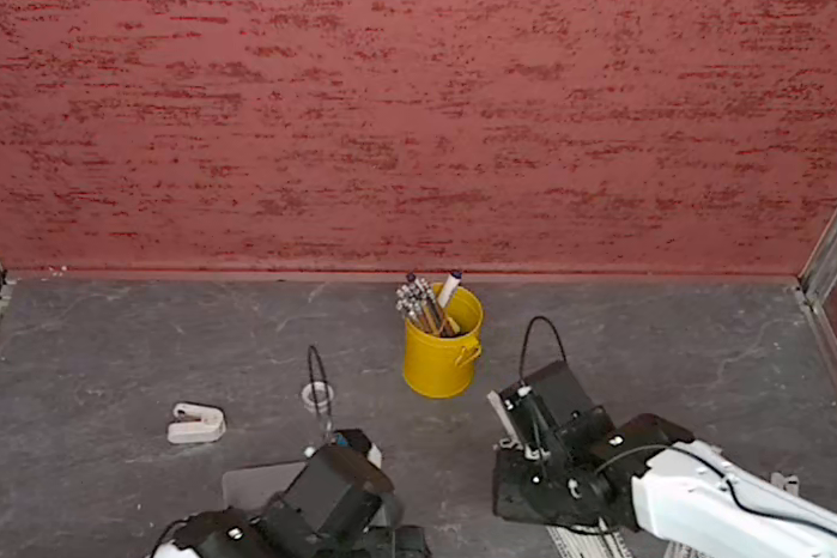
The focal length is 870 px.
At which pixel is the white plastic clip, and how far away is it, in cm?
(192, 422), 105.7 cm
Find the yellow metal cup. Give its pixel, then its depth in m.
(437, 364), 1.053 m
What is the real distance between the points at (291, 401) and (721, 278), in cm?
66.1
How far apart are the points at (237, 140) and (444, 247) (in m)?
0.331
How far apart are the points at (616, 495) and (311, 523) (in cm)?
22.6
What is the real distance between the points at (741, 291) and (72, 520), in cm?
93.8
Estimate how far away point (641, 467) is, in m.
0.620
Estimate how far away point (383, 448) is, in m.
1.055
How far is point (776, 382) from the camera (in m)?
1.126
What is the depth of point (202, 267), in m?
1.265
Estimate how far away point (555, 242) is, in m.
1.223
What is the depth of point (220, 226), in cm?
120.9
